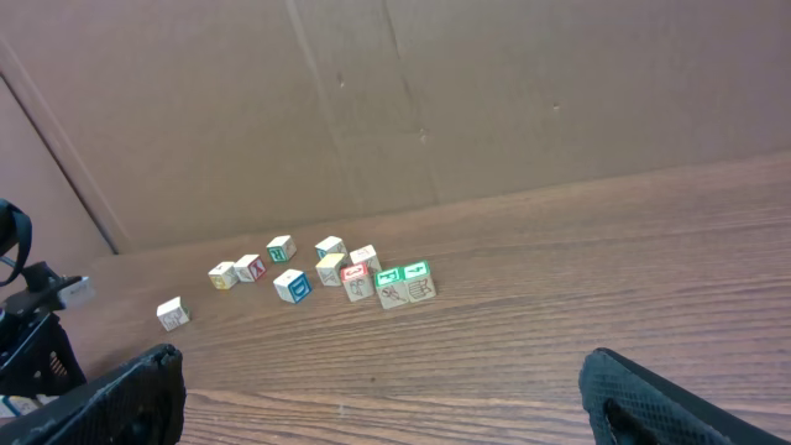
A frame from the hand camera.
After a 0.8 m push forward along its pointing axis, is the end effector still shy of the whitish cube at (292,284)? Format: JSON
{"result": false}

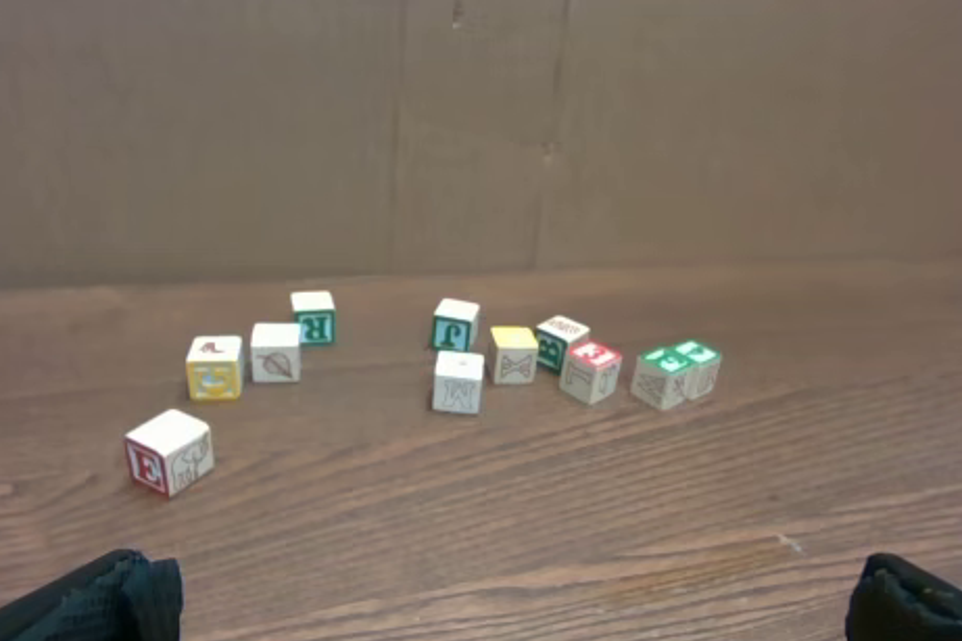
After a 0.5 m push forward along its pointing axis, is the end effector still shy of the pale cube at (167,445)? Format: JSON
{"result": false}

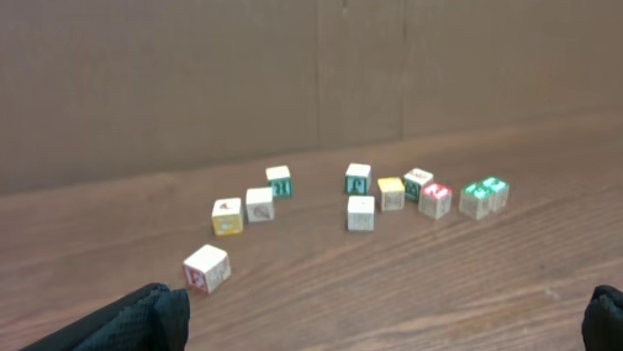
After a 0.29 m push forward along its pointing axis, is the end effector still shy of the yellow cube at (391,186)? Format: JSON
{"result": true}

